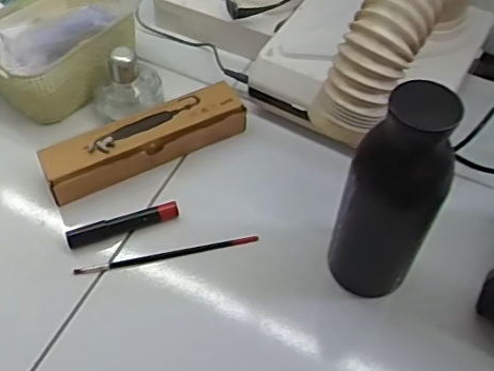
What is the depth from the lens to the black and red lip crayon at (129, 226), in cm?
57.1
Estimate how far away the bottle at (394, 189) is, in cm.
45.1
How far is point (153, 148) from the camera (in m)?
0.599
